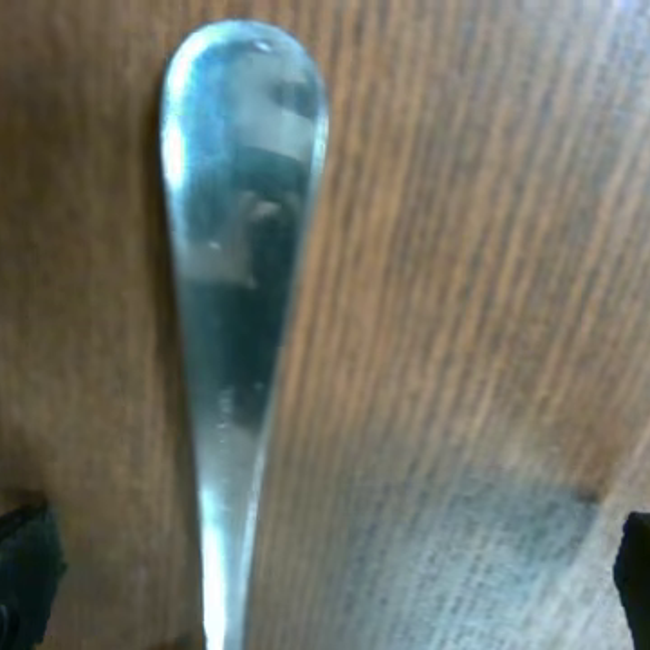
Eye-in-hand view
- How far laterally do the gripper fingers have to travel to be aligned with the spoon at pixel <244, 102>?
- left 1.1cm
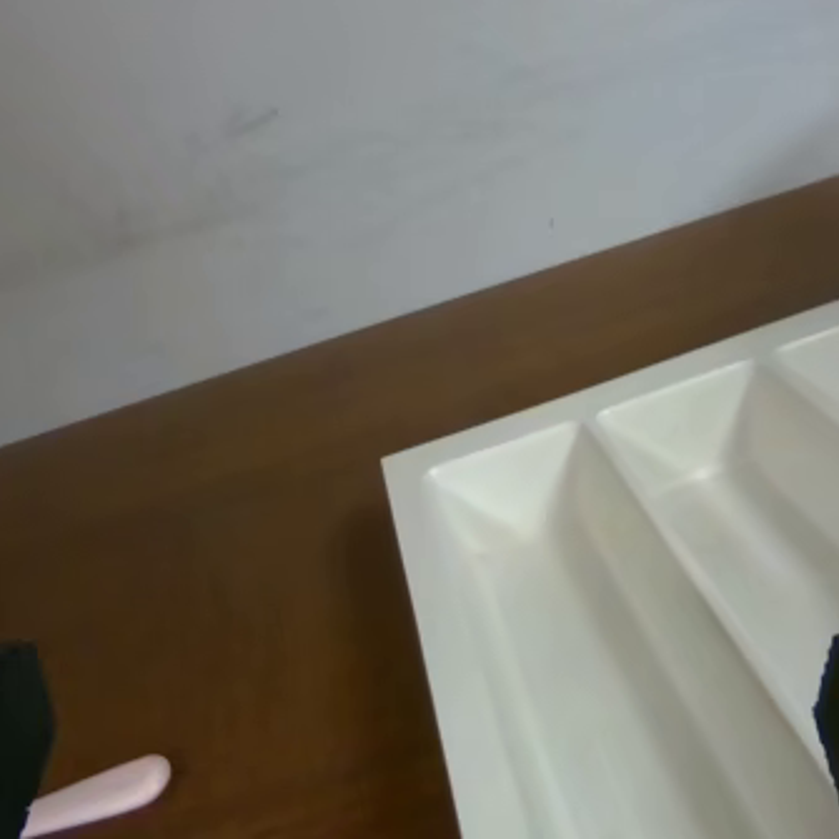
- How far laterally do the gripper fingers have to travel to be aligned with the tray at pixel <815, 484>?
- right 14.9cm
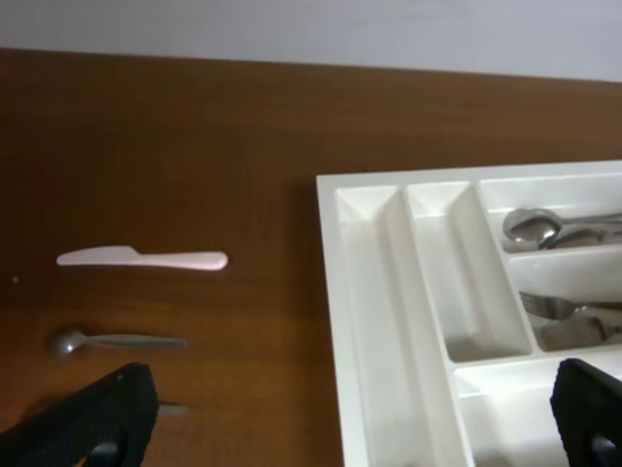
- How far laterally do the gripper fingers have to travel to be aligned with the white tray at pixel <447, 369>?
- right 7.5cm
